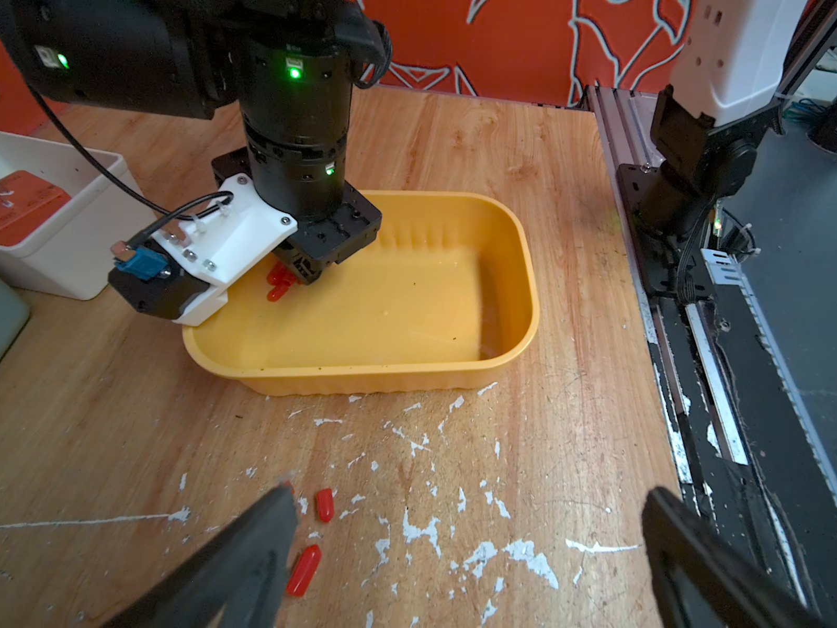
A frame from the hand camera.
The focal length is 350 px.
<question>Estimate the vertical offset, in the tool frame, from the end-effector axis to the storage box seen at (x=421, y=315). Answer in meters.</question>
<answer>In the end effector's frame, the vertical correction needed to align with the storage box seen at (x=421, y=315) is 0.067 m down.</answer>
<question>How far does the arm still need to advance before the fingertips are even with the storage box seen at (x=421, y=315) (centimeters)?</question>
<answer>About 22.1 cm along the axis.</answer>
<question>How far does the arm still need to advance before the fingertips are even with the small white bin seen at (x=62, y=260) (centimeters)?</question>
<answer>About 19.6 cm along the axis.</answer>
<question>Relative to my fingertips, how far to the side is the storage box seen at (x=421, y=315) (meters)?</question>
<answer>Roughly 0.039 m to the left for the storage box seen at (x=421, y=315).</answer>
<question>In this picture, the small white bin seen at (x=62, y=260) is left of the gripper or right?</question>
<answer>That's left.</answer>
